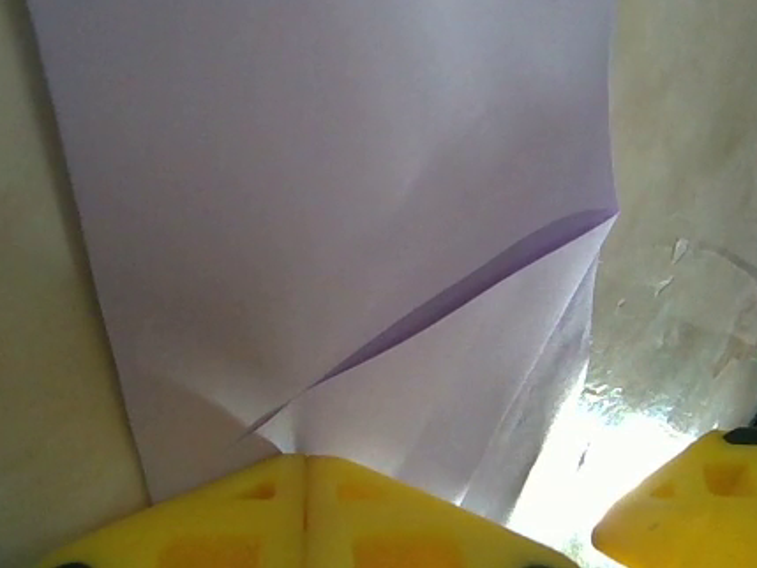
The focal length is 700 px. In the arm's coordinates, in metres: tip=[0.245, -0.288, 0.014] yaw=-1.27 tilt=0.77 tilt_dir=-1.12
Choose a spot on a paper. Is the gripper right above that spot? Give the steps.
Paper: at (323, 29)
Going straight down, the gripper lands at: (296, 485)
Offset right in the image ≈ 0.002 m
Offset up in the image ≈ 0.060 m
Image right, in the arm's axes = (cos(yaw), sin(yaw)) = (cos(-1.27), sin(-1.27)) = (0.296, -0.955)
Image up, in the arm's axes = (-sin(yaw), cos(yaw)) = (0.955, 0.296)
Move = offset right × image right + offset up × image up = 0.002 × (0.296, -0.955) + 0.060 × (0.955, 0.296) = (0.058, 0.016) m
Target = tip + move = (0.245, -0.288) + (0.058, 0.016) = (0.303, -0.272) m
Distance to move = √(0.058² + 0.016²) = 0.060 m
Lined up (within 0.02 m)? 0.060 ≥ 0.02, so no
